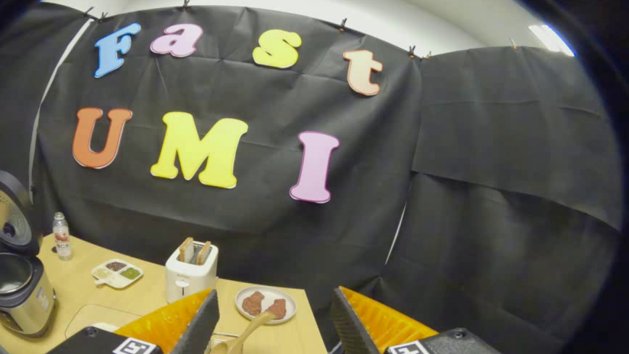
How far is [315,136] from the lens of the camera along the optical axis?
3.152ft

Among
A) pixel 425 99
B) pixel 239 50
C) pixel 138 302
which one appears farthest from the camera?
pixel 425 99

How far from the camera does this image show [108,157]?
0.715 metres

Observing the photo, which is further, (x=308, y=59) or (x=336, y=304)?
(x=308, y=59)

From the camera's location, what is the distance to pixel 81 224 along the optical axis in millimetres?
650

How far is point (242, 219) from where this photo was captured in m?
0.888

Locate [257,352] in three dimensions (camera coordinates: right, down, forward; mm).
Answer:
(-121, 486, 414)

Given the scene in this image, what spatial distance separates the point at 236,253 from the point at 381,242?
2.114 ft

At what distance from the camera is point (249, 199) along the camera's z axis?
90.2 centimetres

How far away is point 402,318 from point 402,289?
0.975 m

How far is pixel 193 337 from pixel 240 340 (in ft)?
1.282

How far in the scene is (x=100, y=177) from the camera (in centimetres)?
70.0

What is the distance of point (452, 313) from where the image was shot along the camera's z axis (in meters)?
0.631

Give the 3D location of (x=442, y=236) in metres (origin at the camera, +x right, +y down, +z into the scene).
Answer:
(0.523, 0.246, 0.820)

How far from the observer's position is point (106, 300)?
0.379 meters

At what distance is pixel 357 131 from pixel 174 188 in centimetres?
81.1

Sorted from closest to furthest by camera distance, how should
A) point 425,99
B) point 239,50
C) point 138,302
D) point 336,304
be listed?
point 336,304
point 138,302
point 239,50
point 425,99

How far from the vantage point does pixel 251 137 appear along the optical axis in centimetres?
92.3

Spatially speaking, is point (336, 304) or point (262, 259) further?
point (262, 259)

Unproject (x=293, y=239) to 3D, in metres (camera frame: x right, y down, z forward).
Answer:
(-0.082, 0.292, 0.937)

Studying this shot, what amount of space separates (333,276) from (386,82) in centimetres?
106.7

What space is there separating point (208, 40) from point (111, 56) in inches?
20.26

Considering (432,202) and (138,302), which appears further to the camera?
(432,202)
